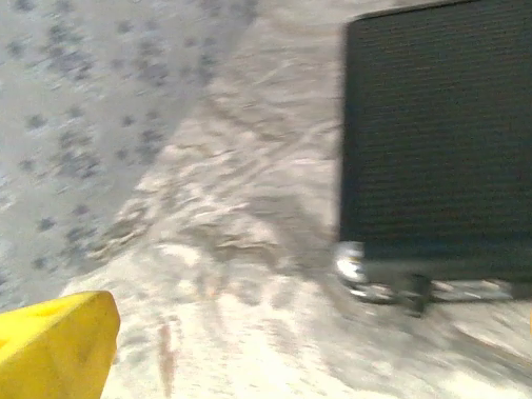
Input: How far forward until the jaws are level with the black case at (495, 114), in centimetres?
Output: 14.7 cm
Input: Please say if the black case at (495, 114) is on the left or right of the tool.
Output: right
